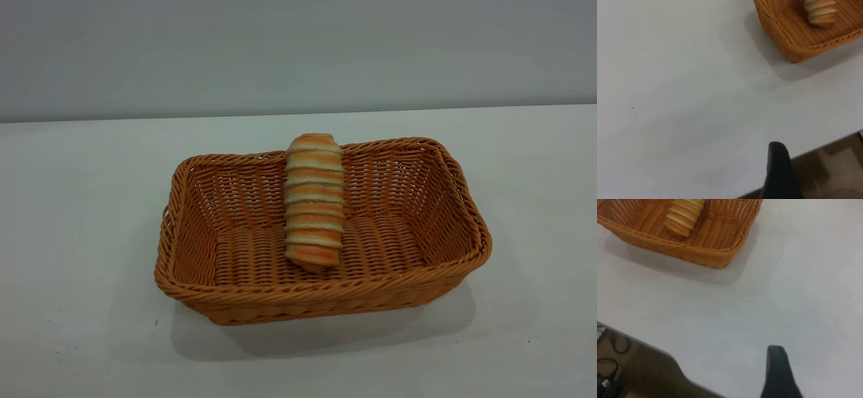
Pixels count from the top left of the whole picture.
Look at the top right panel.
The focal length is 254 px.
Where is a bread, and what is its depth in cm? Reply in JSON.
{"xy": [821, 11], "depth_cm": 51.3}
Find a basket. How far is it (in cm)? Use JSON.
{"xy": [792, 41], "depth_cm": 44.3}
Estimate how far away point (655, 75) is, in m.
0.519
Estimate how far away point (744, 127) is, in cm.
47.0
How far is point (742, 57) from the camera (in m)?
0.538
